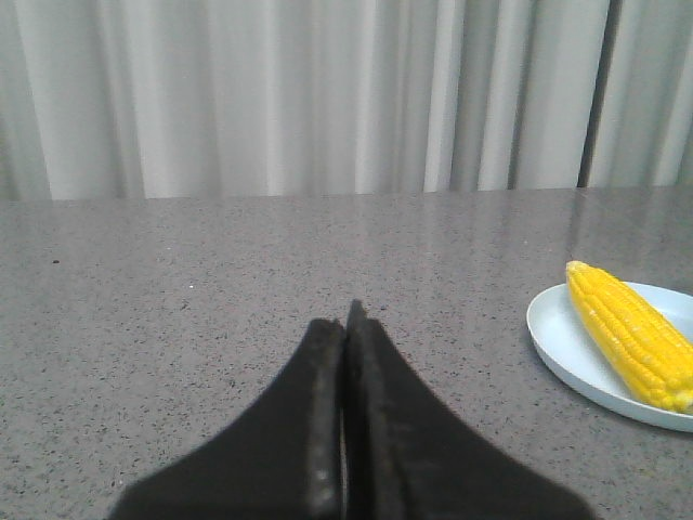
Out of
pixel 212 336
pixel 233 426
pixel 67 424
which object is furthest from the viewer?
pixel 212 336

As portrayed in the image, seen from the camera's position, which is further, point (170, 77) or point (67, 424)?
point (170, 77)

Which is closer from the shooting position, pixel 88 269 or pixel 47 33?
pixel 88 269

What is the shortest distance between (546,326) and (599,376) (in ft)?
0.21

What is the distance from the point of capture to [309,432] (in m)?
0.07

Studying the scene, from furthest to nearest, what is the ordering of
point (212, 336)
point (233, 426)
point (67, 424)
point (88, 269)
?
point (88, 269) → point (212, 336) → point (67, 424) → point (233, 426)

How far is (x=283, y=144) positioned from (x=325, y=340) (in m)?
0.68

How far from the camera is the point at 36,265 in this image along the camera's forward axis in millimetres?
562

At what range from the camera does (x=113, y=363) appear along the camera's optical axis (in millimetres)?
409

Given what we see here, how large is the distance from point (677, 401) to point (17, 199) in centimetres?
83.6

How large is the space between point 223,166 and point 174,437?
1.663 feet

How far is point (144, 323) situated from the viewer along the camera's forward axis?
0.46 meters

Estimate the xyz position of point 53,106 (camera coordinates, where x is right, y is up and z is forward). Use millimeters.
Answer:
(-391, 172, 714)

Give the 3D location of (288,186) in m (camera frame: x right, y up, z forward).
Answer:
(-0.088, 0.073, 0.792)

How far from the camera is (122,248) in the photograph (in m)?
0.60

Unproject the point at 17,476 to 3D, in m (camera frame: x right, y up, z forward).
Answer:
(-0.191, -0.139, 0.309)

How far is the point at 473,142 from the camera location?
807 millimetres

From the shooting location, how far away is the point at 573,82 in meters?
0.77

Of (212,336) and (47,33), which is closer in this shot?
(212,336)

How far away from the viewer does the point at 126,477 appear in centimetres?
30.9

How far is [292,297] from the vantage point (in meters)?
0.50

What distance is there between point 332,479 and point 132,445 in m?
0.31
